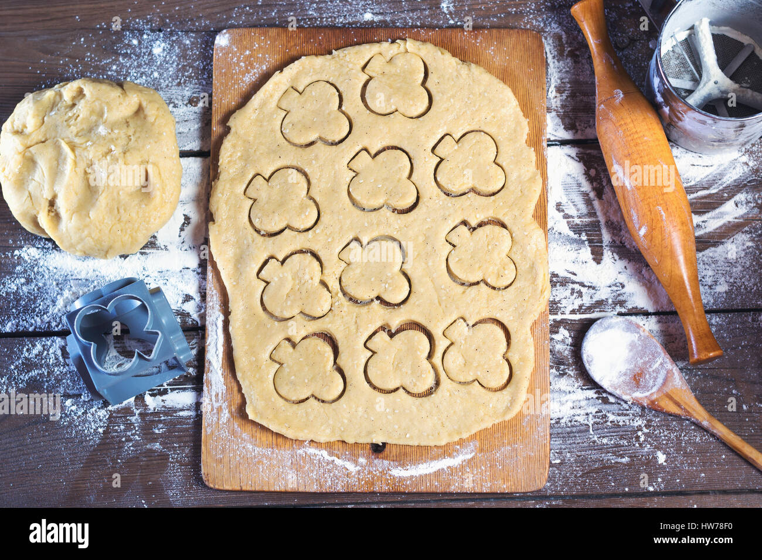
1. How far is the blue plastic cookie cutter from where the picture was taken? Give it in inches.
22.1 inches
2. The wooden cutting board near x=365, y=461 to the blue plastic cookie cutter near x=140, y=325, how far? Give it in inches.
8.3 inches
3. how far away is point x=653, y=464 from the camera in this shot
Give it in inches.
22.3 inches
